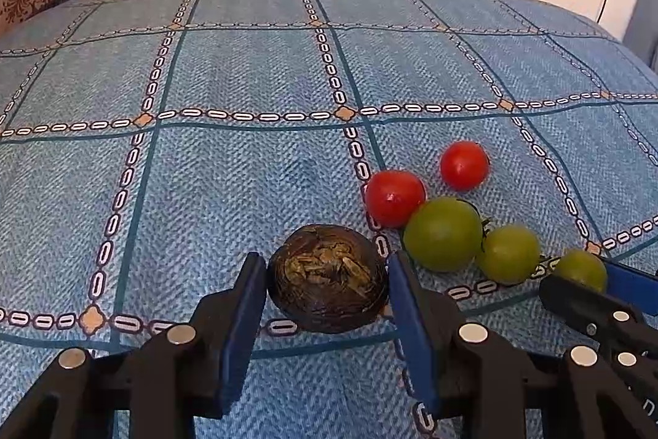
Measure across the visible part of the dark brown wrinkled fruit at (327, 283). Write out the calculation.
True size ~ 3.7 cm
Endpoints: (325, 334), (331, 225)
Apparent size = sqrt((331 - 325)**2 + (334 - 225)**2) = 109 px
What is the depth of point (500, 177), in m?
0.208
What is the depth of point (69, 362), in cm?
6.1
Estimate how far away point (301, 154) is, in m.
0.209
